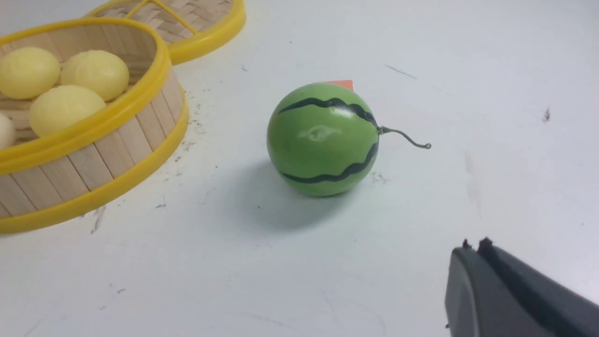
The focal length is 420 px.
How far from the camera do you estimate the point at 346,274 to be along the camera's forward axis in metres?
0.254

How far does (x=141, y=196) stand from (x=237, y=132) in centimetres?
9.7

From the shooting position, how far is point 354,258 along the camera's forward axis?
0.262 metres

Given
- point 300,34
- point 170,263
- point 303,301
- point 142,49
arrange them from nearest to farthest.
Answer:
point 303,301 < point 170,263 < point 142,49 < point 300,34

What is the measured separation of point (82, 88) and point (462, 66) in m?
0.336

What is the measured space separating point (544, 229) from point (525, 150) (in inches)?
2.98

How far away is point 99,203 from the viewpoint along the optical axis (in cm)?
31.9

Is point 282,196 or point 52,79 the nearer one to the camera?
point 282,196

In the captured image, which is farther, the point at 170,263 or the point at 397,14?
the point at 397,14

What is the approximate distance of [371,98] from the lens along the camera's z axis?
0.386m

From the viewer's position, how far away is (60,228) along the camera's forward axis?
308 millimetres

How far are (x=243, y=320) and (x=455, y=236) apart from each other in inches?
5.44

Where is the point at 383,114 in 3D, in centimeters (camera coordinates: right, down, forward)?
(6.5, -5.3, 36.6)

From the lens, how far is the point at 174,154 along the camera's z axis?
357 mm

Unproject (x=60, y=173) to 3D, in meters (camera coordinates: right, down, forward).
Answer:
(-0.169, -0.002, 0.291)

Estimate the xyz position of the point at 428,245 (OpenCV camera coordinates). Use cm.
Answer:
(7.4, 4.3, 26.3)

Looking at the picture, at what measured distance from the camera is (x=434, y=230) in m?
0.270

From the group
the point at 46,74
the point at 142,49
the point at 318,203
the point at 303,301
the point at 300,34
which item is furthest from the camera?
the point at 300,34

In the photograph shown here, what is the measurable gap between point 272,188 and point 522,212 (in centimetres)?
16.9

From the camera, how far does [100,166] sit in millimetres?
306

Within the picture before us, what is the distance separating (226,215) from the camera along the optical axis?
300 mm

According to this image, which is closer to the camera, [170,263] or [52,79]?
[170,263]

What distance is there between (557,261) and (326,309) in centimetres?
13.5
